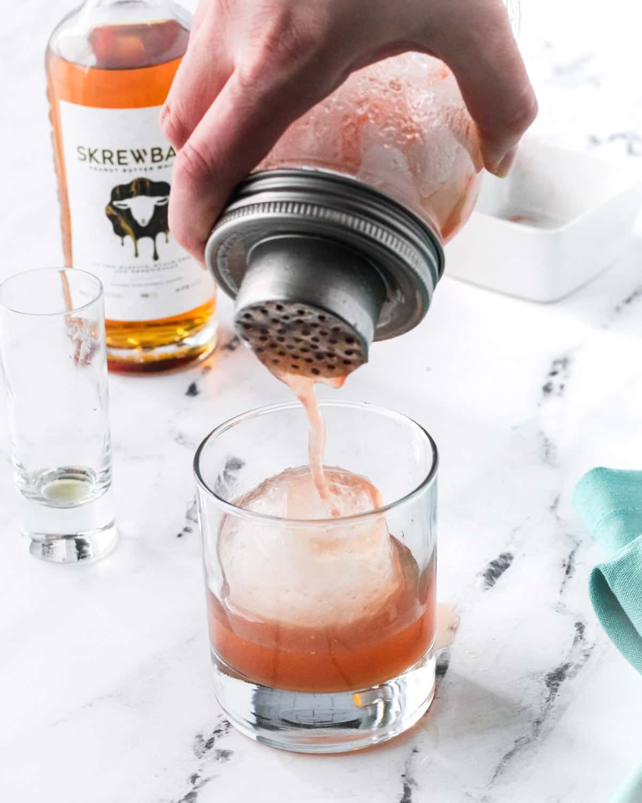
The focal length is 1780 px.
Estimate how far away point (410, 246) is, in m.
0.555
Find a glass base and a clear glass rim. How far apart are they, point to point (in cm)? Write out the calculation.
Glass base: at (325, 710), depth ≈ 63.0 cm
Clear glass rim: at (314, 523), depth ≈ 59.5 cm
Gap in the image plane ≈ 6.9 cm
Depth gap = 63.0 − 59.5 = 3.5 cm
Total distance = √(gap in the image plane² + depth gap²) = √(6.9² + 3.5²) = 7.7 cm
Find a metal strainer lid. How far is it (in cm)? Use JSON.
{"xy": [321, 268], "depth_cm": 54.6}
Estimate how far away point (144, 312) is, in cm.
87.2
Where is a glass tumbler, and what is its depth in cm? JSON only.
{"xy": [319, 582], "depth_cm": 61.4}
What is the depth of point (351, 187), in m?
0.547
